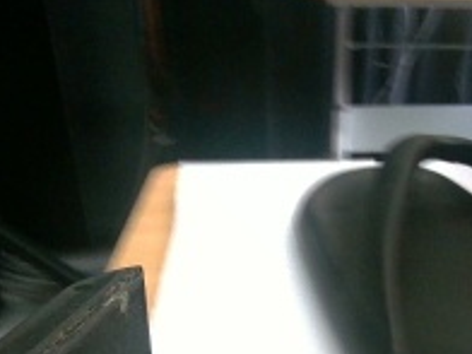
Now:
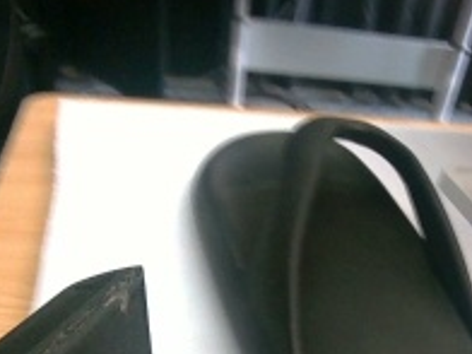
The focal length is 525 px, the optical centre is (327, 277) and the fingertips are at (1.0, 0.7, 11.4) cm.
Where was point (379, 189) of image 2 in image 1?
out of view
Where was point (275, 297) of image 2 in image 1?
[373, 283]
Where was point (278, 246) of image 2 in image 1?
[375, 241]
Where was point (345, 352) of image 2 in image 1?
[450, 336]
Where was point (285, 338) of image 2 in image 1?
[381, 312]
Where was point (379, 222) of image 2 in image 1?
out of view
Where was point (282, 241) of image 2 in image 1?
[379, 236]
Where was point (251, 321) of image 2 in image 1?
[348, 309]
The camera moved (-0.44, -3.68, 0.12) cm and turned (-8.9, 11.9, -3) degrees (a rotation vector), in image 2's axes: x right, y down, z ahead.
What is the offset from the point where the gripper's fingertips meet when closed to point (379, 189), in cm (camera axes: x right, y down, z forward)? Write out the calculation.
In image 1: out of view, so can't triangulate
Estimated depth ≈ 30.9 cm
Right of the camera = (x - centre x) × depth / focal length = (379 - 327) × 30.9 / 525 = 3.1 cm
Down from the camera = (y - centre y) × depth / focal length = (189 - 277) × 30.9 / 525 = -5.2 cm
From the fingertips = (right, down, depth) - fingertips = (3.1, -5.2, 30.9) - (1.0, 0.7, 11.4) = (2.1, -5.9, 19.5) cm
Would the fingertips close on that exact spot? no
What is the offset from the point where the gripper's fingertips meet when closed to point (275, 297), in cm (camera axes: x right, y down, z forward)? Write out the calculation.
In image 1: (373, 283)
Lens distortion: small
Corrected for the turn = (373, 283) rotated by (8.9, -11.9, 3) degrees = (265, 200)
Shift in y = 200 - 297 = -97 px
Pixels from centre = 200 - 277 = -77 px
Depth = (focal length × move down - pixels from centre × move ahead) / shift = (525 × (-3.68) - (-77) × 0.12) / (-97) = (-1932 - (-9.24)) / (-97) = -1922.76 / (-97) = 19.8 cm
Right of the camera = (x - centre x) × depth / focal length = (275 - 327) × 19.8 / 525 = -2.0 cm
Down from the camera = (y - centre y) × depth / focal length = (297 - 277) × 19.8 / 525 = 0.8 cm
From the fingertips = (right, down, depth) - fingertips = (-2.0, 0.8, 19.8) - (1.0, 0.7, 11.4) = (-3.0, 0.1, 8.4) cm
Would the fingertips close on that exact spot? no
